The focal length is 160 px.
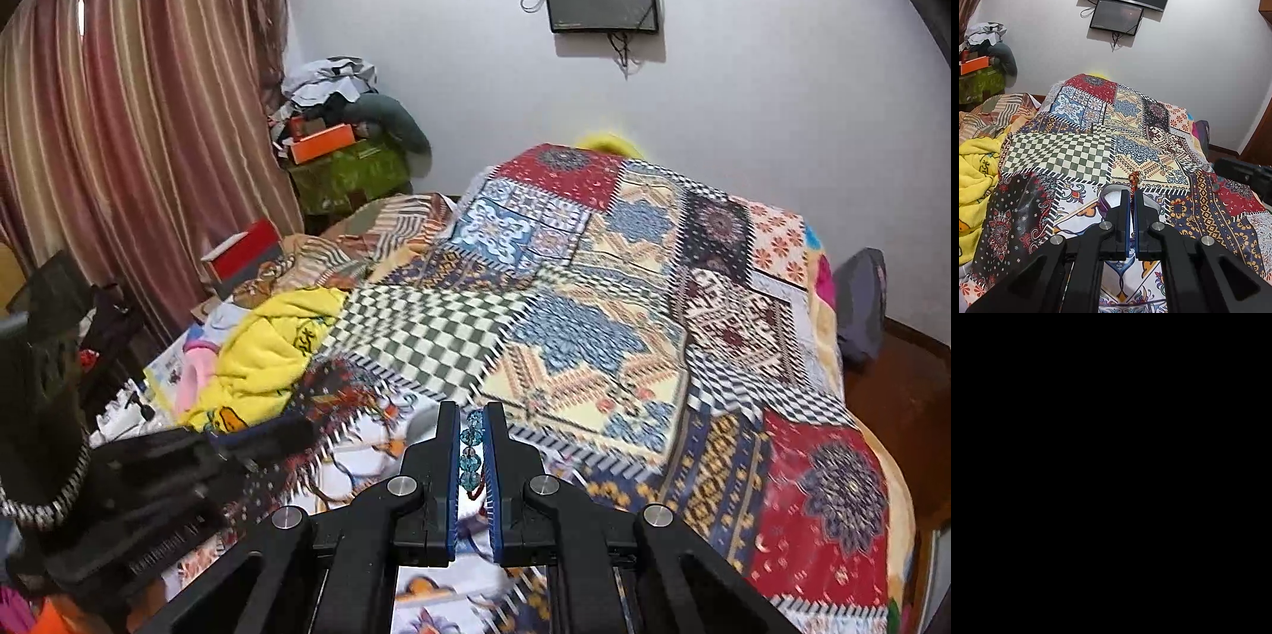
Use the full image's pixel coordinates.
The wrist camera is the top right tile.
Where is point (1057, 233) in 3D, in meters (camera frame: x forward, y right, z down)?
(0.198, -0.085, 0.109)

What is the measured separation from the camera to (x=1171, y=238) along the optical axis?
6.6 centimetres

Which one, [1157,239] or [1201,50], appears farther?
[1201,50]

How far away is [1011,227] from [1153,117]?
2.242 ft

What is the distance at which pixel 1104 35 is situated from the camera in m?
1.096

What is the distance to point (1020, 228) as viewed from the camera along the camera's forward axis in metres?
0.197

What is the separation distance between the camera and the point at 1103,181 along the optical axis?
0.301 m

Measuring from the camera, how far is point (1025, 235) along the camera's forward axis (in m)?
0.192

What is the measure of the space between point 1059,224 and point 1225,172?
0.728 ft

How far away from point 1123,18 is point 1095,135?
1215 millimetres

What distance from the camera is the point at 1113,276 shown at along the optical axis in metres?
0.159

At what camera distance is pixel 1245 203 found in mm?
272

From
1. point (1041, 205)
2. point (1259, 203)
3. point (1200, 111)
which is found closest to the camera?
point (1041, 205)

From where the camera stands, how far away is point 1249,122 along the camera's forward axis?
5.084 feet

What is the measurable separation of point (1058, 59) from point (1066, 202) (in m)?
1.453

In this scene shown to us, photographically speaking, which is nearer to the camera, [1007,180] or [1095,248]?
[1095,248]

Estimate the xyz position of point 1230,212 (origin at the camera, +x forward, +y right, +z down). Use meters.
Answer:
(0.272, 0.251, 0.127)

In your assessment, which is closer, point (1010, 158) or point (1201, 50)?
point (1010, 158)

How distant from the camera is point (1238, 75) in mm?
1199

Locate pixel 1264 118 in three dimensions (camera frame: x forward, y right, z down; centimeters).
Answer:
(132.6, 191.7, -49.8)

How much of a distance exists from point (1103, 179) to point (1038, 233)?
157 millimetres

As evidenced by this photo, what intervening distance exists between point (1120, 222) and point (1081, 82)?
716mm

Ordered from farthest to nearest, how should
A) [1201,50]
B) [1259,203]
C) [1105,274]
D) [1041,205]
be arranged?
[1201,50]
[1259,203]
[1041,205]
[1105,274]
